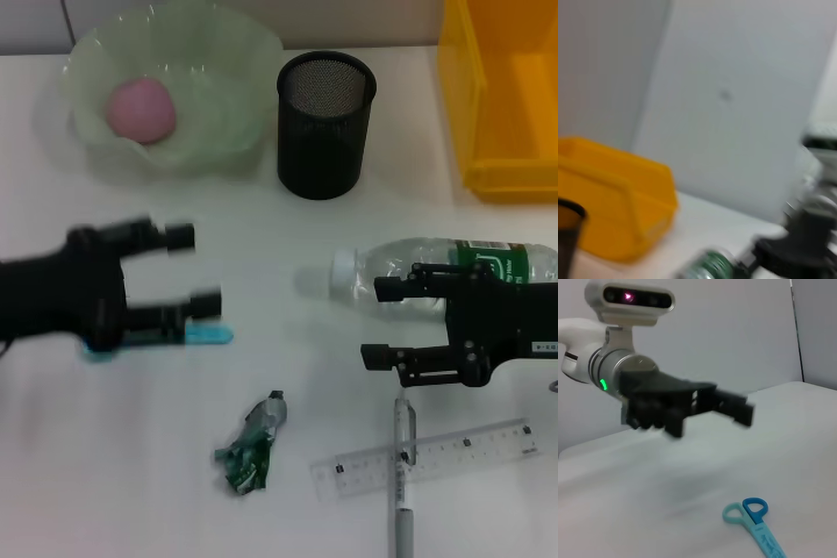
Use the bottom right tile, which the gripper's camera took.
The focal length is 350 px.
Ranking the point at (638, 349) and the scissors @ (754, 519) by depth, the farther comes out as the point at (638, 349).
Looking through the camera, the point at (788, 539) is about 35 cm away.
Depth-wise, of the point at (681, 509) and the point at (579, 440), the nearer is the point at (681, 509).
